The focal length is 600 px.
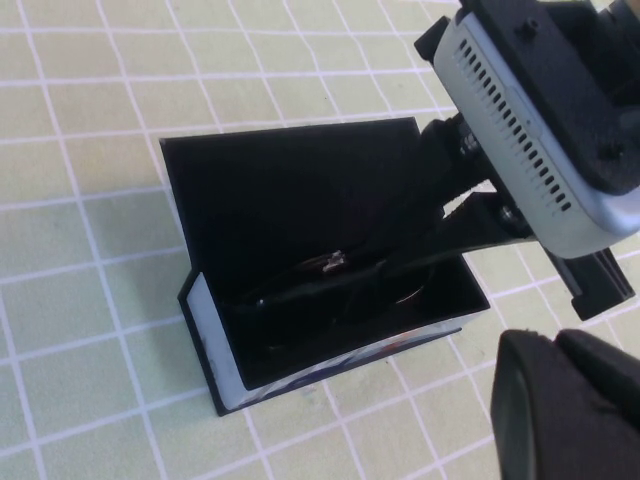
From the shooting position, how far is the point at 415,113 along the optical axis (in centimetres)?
46.0

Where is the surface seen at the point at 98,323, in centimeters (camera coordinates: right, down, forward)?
(-10.7, 3.7, 30.0)

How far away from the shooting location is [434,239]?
0.826ft

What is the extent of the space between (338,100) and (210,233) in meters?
0.188

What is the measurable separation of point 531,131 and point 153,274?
21.8 centimetres

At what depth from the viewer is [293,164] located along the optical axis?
1.051 ft

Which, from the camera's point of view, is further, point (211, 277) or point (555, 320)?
point (555, 320)

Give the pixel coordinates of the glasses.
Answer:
(330, 275)

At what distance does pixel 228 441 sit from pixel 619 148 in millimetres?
221

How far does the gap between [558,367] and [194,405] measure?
0.235 meters

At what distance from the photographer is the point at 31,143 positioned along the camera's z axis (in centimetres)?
33.2

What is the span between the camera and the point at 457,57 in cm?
18.9

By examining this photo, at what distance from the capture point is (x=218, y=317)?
28.2 centimetres

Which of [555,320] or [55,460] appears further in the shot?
[555,320]

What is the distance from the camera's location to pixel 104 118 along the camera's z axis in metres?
0.357

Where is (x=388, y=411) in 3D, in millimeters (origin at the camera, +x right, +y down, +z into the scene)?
(40, 91, 338)

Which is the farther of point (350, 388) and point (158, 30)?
point (158, 30)

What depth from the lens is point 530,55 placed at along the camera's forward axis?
16.9 cm
